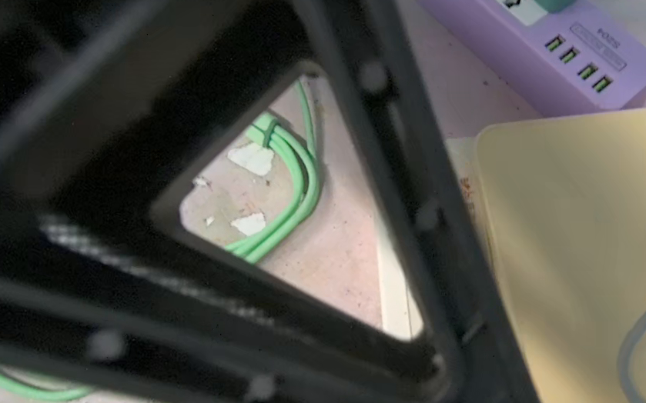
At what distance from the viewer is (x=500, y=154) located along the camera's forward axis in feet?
0.692

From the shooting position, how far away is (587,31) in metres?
0.253

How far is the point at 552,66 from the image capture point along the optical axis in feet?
0.812

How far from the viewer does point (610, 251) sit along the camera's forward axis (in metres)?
0.186

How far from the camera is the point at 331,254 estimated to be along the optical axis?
0.796ft

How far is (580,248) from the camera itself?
189 millimetres

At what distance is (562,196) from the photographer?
19.8 centimetres

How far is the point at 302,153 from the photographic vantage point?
26.8cm

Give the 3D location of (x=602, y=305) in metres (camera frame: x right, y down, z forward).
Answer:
(0.107, 0.037, 0.177)

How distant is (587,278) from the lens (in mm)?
183

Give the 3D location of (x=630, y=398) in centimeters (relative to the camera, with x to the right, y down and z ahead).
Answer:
(10.9, 6.6, 16.0)
